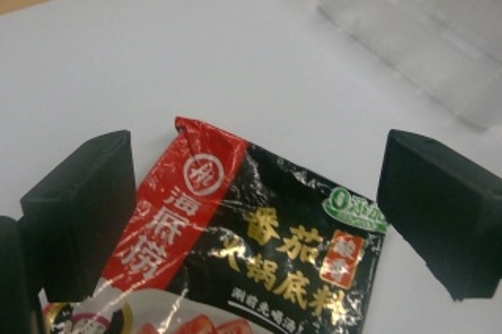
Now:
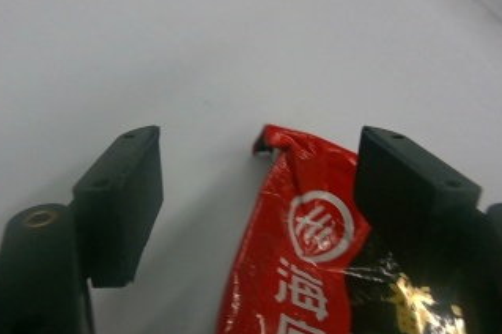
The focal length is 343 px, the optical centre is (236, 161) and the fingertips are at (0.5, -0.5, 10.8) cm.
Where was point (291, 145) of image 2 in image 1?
[186, 126]
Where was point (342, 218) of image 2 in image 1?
[218, 170]
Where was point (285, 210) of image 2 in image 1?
[182, 163]
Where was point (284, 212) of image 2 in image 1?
[182, 164]
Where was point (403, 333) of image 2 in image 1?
[251, 237]
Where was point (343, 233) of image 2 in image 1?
[218, 179]
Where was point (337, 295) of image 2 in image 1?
[207, 209]
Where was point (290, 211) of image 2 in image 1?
[186, 164]
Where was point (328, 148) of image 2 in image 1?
[209, 128]
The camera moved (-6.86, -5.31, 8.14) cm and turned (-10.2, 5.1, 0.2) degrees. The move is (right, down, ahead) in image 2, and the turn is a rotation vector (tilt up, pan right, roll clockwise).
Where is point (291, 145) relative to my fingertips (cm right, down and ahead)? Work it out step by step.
Match in image 1: (186, 126)
Lens distortion: small
With the camera's turn undone = (186, 126) rotated by (10.2, -5.1, -0.2) degrees = (152, 61)
Shift in x = 152 − 291 = -139 px
Pixels from centre = 152 − 236 = -84 px
Depth = (focal length × move right − pixels from centre × move ahead) ÷ shift = (343 × (-6.86) − (-84) × 8.14) ÷ (-139) = (-2352.98 − (-683.76)) ÷ (-139) = -1669.22 ÷ (-139) = 12.0 cm
Right of the camera = (x − centre x) × depth ÷ focal length = (291 − 236) × 12.0 ÷ 343 = 1.9 cm
Down from the camera = (y − centre y) × depth ÷ focal length = (145 − 161) × 12.0 ÷ 343 = -0.6 cm
From the fingertips = (right, down, depth) − fingertips = (1.9, -0.6, 12.0) − (0.5, -0.5, 10.8) = (1.4, -0.1, 1.2) cm
Between the fingers? maybe
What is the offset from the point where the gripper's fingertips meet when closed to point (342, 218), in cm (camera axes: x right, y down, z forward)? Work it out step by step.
Match in image 1: (218, 170)
Lens distortion: small
With the camera's turn undone = (218, 170) rotated by (10.2, -5.1, -0.2) degrees = (187, 108)
Shift in x = 187 − 342 = -155 px
Pixels from centre = 187 − 236 = -49 px
Depth = (focal length × move right − pixels from centre × move ahead) ÷ shift = (343 × (-6.86) − (-49) × 8.14) ÷ (-155) = (-2352.98 − (-398.86)) ÷ (-155) = -1954.12 ÷ (-155) = 12.6 cm
Right of the camera = (x − centre x) × depth ÷ focal length = (342 − 236) × 12.6 ÷ 343 = 3.9 cm
Down from the camera = (y − centre y) × depth ÷ focal length = (218 − 161) × 12.6 ÷ 343 = 2.1 cm
From the fingertips = (right, down, depth) − fingertips = (3.9, 2.1, 12.6) − (0.5, -0.5, 10.8) = (3.4, 2.6, 1.8) cm
Between the fingers? no
